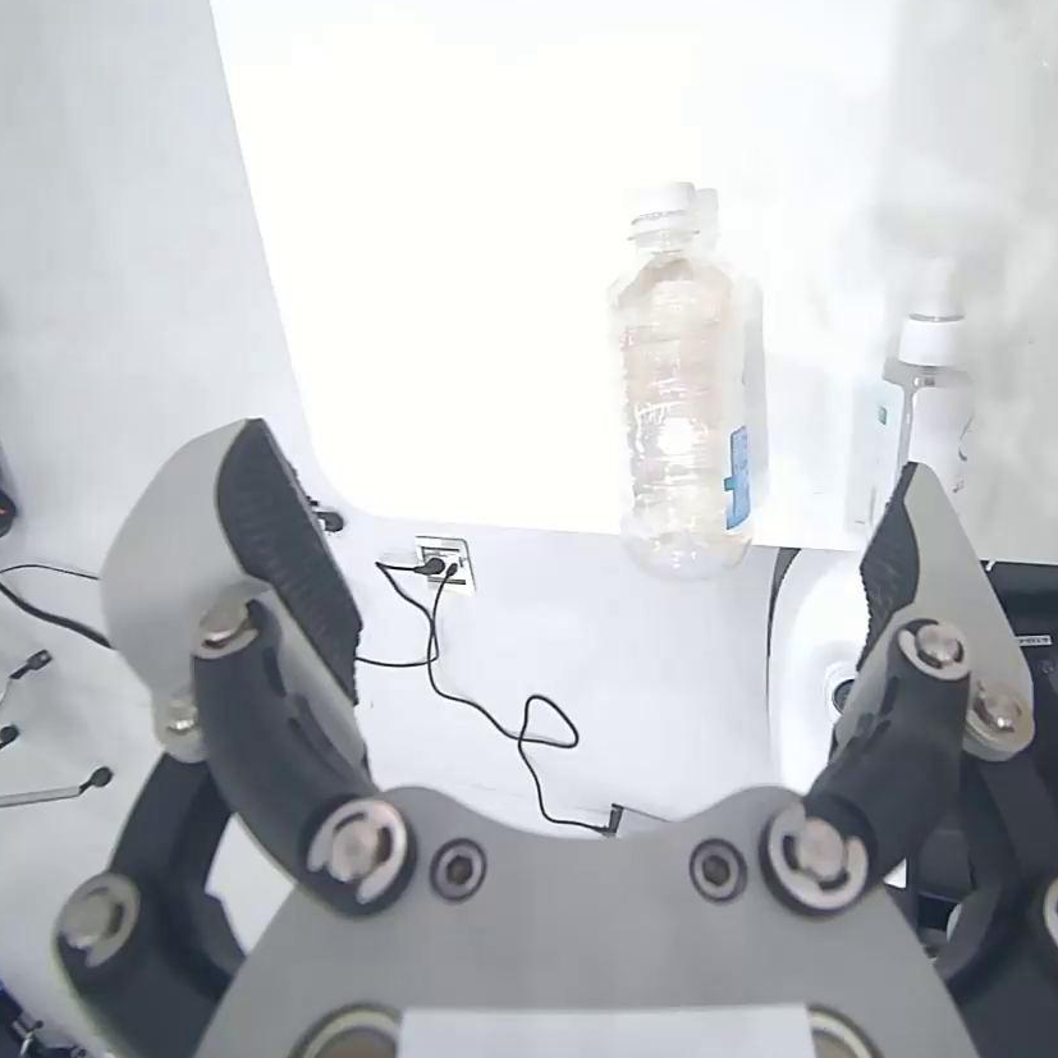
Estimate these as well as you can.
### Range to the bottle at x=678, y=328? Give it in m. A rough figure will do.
0.30 m or so.

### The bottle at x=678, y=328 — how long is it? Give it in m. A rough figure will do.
I'd guess 0.18 m.

